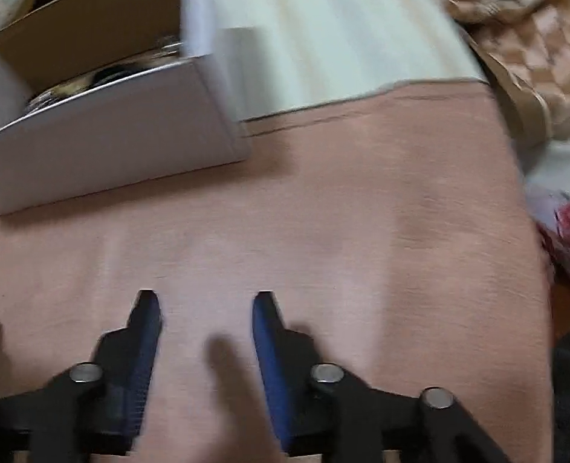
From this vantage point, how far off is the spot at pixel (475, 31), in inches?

The spot at pixel (475, 31) lies at roughly 21.6 inches from the camera.

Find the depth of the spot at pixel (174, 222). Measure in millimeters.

The depth of the spot at pixel (174, 222) is 178 millimeters.

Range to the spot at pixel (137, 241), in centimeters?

From the lens, the spot at pixel (137, 241) is about 17.6 centimeters away.

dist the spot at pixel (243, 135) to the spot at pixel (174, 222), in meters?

Straight-line distance, the spot at pixel (243, 135) to the spot at pixel (174, 222): 0.057 meters.

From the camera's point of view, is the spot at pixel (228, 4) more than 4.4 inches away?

Yes

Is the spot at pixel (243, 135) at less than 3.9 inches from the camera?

No

